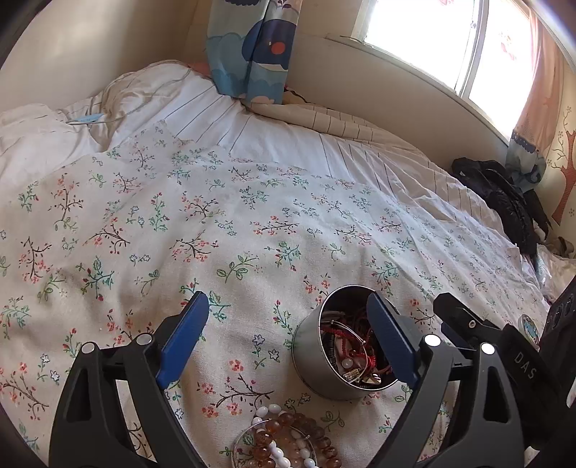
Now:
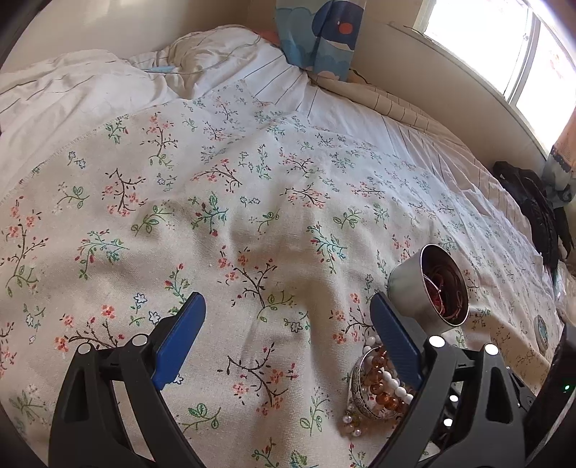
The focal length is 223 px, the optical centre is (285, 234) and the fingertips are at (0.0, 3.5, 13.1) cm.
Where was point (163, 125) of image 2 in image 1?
[70, 187]
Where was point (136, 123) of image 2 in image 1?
[45, 188]
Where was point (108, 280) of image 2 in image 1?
[22, 342]
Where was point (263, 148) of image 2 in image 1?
[159, 198]
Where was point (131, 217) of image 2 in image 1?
[39, 284]
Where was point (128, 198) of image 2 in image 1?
[37, 265]
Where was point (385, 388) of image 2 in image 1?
[275, 464]
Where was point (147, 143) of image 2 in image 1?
[53, 207]
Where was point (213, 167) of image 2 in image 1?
[102, 228]
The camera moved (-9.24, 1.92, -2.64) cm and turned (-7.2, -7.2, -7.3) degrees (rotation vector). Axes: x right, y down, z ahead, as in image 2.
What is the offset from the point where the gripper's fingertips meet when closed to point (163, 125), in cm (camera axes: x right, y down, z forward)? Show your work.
In image 1: (70, 187)
Lens distortion: too large to triangulate
Depth ≈ 23.0 cm
Right of the camera ≈ -15.7 cm
Down from the camera ≈ -14.0 cm
Offset = (right, down, depth) − fingertips = (-15.7, -14.0, 23.0) − (0.0, 3.5, 13.1) = (-15.7, -17.5, 9.9) cm
Between the fingers? no
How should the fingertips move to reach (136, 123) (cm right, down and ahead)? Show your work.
In image 1: (45, 188)
Lens distortion: too large to triangulate
Depth ≈ 19.6 cm
Right of the camera ≈ -17.8 cm
Down from the camera ≈ -13.2 cm
Offset = (right, down, depth) − fingertips = (-17.8, -13.2, 19.6) − (0.0, 3.5, 13.1) = (-17.8, -16.7, 6.5) cm
Between the fingers? no
